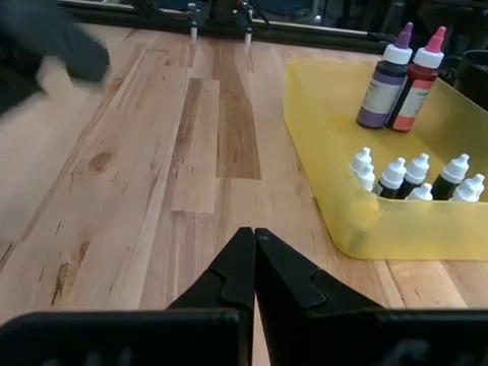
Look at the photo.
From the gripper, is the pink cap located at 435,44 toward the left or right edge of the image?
right

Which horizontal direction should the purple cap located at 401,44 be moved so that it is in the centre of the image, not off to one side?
left

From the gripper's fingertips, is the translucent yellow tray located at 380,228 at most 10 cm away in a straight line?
no

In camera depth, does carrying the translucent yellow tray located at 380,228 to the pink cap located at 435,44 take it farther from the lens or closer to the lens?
farther

